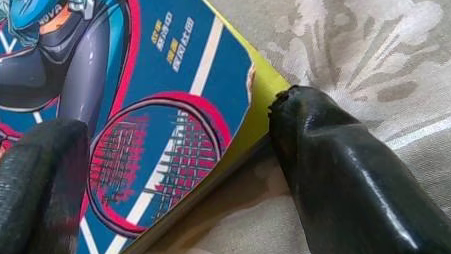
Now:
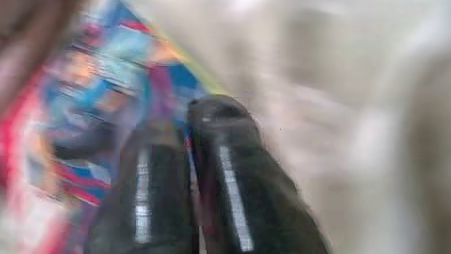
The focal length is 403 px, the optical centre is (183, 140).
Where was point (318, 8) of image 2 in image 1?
out of view
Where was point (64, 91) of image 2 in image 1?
out of view
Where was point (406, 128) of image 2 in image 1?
out of view
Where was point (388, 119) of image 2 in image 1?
out of view
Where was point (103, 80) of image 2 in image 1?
out of view
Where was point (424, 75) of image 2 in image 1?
out of view
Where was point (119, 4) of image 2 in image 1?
out of view
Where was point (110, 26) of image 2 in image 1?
out of view
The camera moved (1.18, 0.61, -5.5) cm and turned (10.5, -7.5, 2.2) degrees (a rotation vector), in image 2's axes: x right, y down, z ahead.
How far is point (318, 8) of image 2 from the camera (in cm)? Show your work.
Same point in image 1: out of view, so can't triangulate
Estimated depth: about 15.0 cm
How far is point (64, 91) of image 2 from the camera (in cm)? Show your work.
Same point in image 1: out of view, so can't triangulate
Estimated depth: about 26.2 cm
